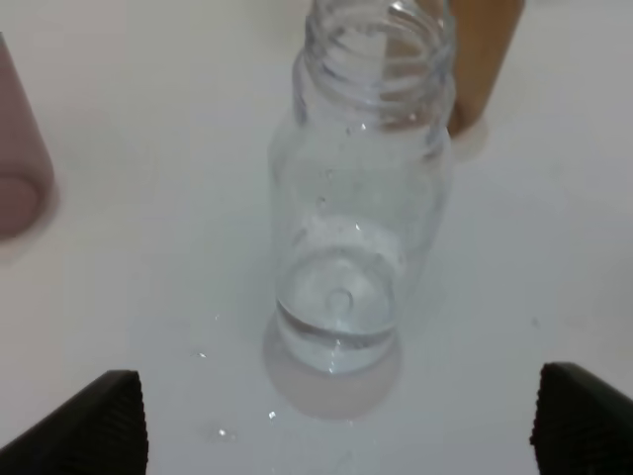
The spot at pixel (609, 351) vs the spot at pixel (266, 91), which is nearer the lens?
Of the spot at pixel (609, 351) and the spot at pixel (266, 91), the one in front from the camera's view is the spot at pixel (609, 351).
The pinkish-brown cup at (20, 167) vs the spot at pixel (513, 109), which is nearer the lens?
Of the pinkish-brown cup at (20, 167) and the spot at pixel (513, 109), the one in front from the camera's view is the pinkish-brown cup at (20, 167).
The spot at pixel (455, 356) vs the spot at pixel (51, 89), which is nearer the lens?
Of the spot at pixel (455, 356) and the spot at pixel (51, 89), the one in front from the camera's view is the spot at pixel (455, 356).
